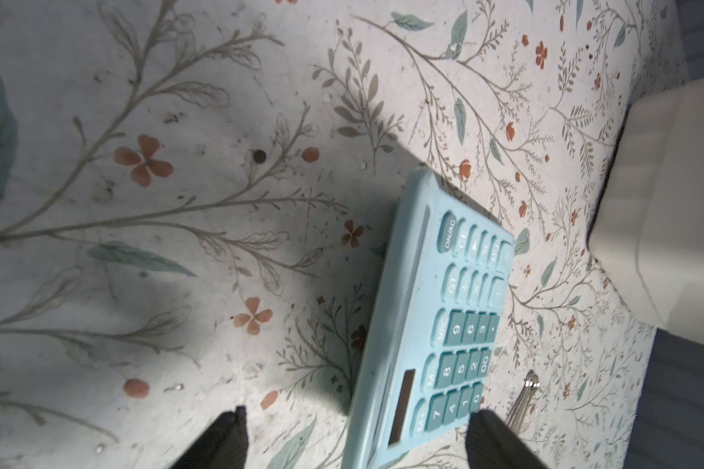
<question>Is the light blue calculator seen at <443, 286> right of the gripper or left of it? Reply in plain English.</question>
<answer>I'm going with right.</answer>
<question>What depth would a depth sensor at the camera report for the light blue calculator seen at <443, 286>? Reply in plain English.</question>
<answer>I'd estimate 152 millimeters.</answer>
